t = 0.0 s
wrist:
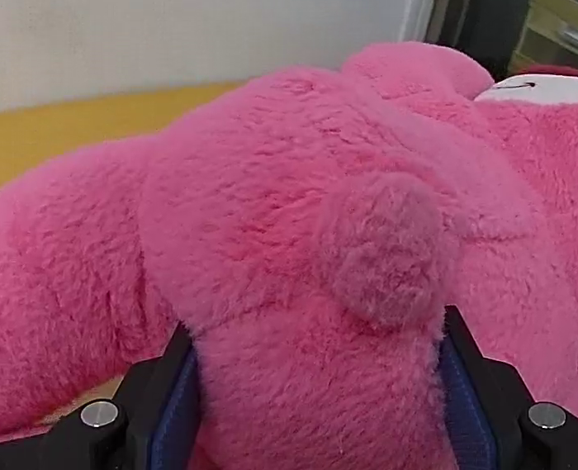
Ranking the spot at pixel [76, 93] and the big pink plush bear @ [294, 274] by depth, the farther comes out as the spot at pixel [76, 93].
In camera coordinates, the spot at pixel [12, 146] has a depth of 26.1 in.
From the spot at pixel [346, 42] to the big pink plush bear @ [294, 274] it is 39.2 in.
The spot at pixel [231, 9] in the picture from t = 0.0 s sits 33.2 in from the camera.
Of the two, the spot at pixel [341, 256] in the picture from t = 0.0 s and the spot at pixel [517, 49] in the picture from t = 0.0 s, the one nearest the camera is the spot at pixel [341, 256] in the picture from t = 0.0 s.
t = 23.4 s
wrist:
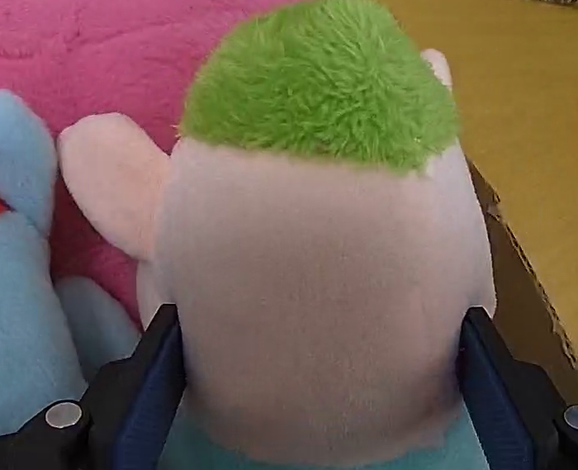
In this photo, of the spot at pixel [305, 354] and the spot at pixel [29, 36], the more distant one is the spot at pixel [29, 36].
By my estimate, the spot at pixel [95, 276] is 5.9 in from the camera.
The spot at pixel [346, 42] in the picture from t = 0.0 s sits 39.7 in from the camera.
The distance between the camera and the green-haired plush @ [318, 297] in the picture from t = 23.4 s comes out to 3.7 in.
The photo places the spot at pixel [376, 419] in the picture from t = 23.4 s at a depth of 3.9 in.
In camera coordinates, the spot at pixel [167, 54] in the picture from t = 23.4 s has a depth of 5.6 in.
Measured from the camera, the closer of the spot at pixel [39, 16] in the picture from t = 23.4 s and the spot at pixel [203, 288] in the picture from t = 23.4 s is the spot at pixel [203, 288] in the picture from t = 23.4 s.
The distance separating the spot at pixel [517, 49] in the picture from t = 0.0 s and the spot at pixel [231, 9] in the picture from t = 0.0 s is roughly 24.4 in.
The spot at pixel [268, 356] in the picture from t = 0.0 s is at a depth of 4.1 in.
